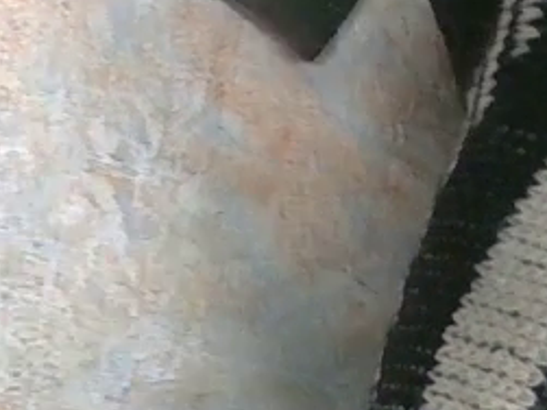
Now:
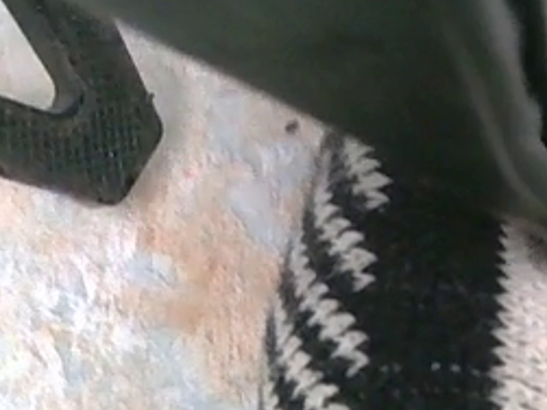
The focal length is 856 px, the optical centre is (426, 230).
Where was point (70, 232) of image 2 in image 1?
[131, 68]
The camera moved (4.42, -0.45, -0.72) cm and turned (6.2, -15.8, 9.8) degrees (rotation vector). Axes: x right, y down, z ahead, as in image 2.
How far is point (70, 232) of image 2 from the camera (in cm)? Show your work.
Same point in image 1: (131, 68)
Lens distortion: small
Corrected for the turn = (131, 68) rotated by (-6.2, 15.8, -9.8) degrees = (365, 198)
Disparity in x = 365 - 70 = 295 px
Pixels from centre = 365 - 426 = -61 px
Depth = (focal length * move right - pixels from centre * move ahead) / disparity = (856 * 4.42 - (-61) * (-0.72)) / 295 = (3783.52 - 43.92) / 295 = 3739.6 / 295 = 12.7 cm
